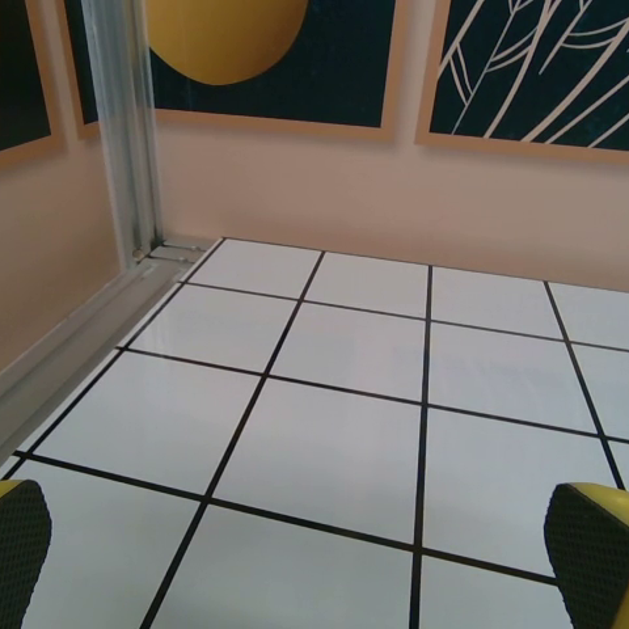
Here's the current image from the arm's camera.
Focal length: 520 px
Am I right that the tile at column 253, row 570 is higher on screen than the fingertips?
No.
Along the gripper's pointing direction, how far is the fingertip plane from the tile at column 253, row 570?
I'd say 7.9 centimeters.
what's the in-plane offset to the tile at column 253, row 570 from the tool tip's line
1.7 centimeters left and 12.0 centimeters down, roughly.
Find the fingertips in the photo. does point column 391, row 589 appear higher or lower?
In the photo, point column 391, row 589 appears lower than the fingertips.
